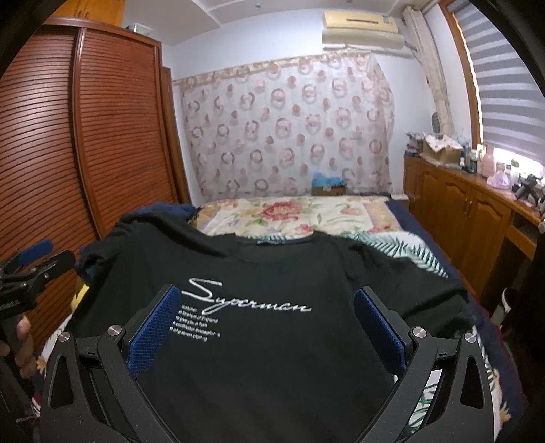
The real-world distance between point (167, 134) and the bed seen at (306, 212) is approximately 108.9 centimeters.
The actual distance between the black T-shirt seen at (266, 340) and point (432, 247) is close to 90.2 centimeters.
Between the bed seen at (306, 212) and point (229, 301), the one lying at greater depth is the bed seen at (306, 212).
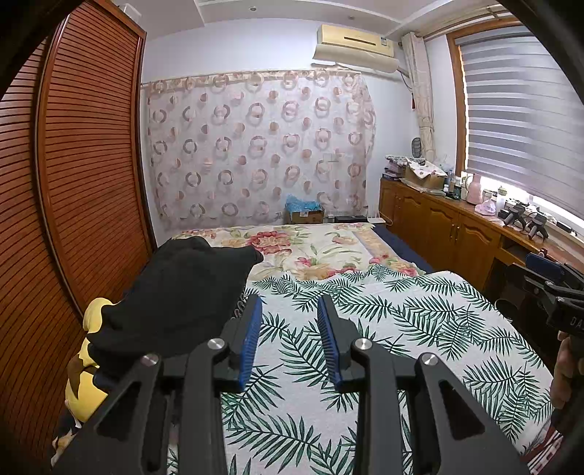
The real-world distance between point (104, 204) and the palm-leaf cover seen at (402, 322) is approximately 111.0 centimeters.
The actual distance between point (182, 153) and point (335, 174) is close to 148.3 centimeters.
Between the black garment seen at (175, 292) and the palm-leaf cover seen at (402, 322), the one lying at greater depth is the palm-leaf cover.
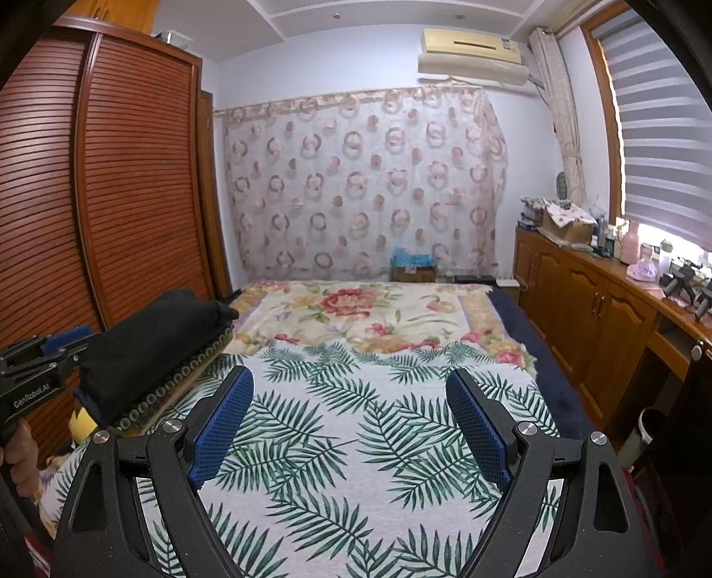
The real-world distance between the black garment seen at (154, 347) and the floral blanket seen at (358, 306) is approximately 103.4 centimeters.
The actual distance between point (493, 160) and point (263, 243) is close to 196.7 centimeters.
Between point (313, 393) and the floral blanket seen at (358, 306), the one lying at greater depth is the floral blanket seen at (358, 306).
